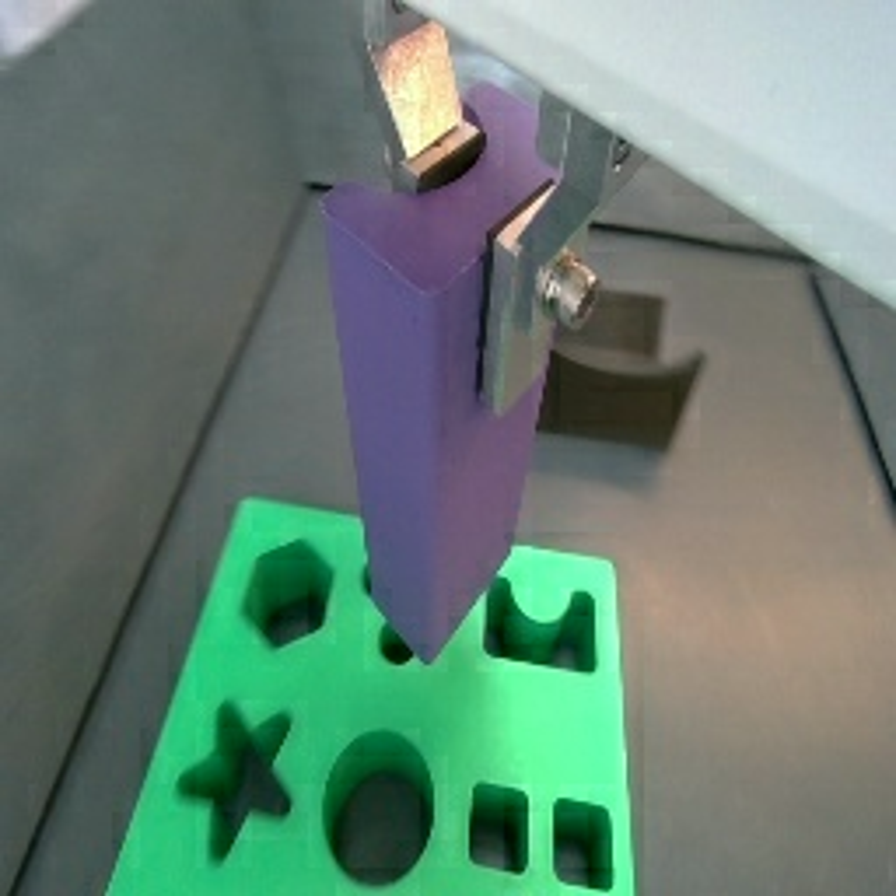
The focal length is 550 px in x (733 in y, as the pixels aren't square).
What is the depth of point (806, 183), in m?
0.060
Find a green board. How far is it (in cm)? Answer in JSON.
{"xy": [295, 701], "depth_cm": 27.8}
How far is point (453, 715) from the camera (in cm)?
27.8
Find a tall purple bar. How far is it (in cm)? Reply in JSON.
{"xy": [439, 477], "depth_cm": 15.0}
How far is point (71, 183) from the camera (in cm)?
31.0
